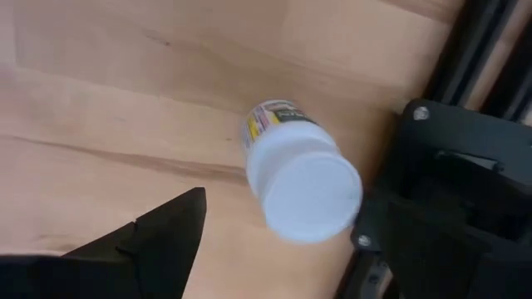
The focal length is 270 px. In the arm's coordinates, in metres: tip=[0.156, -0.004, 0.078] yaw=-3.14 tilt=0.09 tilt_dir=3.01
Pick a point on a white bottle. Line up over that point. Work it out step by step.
White bottle: at (303, 178)
Spot straight below the gripper: (290, 196)
Gap right in the image ≈ 0.005 m
Gap up in the image ≈ 0.008 m
Image right, in the arm's axes = (cos(yaw), sin(yaw)) = (cos(-3.14), sin(-3.14)) = (-1.000, -0.002)
Image up, in the arm's axes = (-sin(yaw), cos(yaw)) = (0.002, -1.000)
Move = gap right × image right + gap up × image up = 0.005 × (-1.000, -0.002) + 0.008 × (0.002, -1.000) = (-0.005, -0.008) m
Goal = tip + move = (0.156, -0.004) + (-0.005, -0.008) = (0.151, -0.012) m
Length of the move = √((-0.005)² + (-0.008)²) = 0.009 m
Lined up before the move (within 0.02 m)? 0.009 < 0.02, so yes
